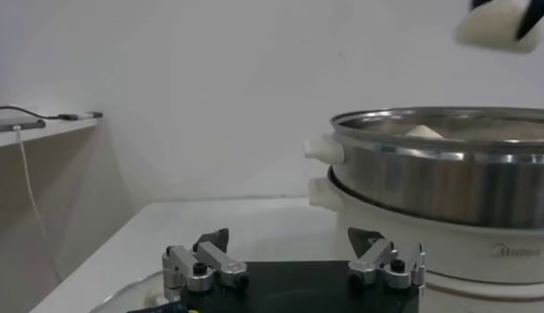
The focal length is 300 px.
> What's the z-distance of the surface at (441, 294) from the camera? Reply in plain English.
About 27.2 centimetres.
> checking depth order, the surface at (249, 222) or the surface at (323, 201) nearer the camera? Reply in plain English.
The closer one is the surface at (323, 201).
> What is the distance between the camera and the surface at (308, 101)? Reply in plain English.
I'd estimate 66.7 centimetres.
> Is the surface at (383, 146) more than 20 centimetres from where the picture was taken? Yes or no?
yes
> So how far away from us is the surface at (1, 308) in this picture? Reply in plain English.
Maybe 81.7 centimetres.
> Find the distance between the surface at (98, 164) and the camera. Reply in plain English.
It's 71.7 centimetres away.
> How far would I have to move to get from the surface at (308, 101) to the surface at (383, 146) in a straight line? Reply in plain English.
Approximately 40.4 centimetres.
> how far is the surface at (441, 294) from the surface at (323, 201) in real life
Reply in plain English.
It's about 15.2 centimetres.
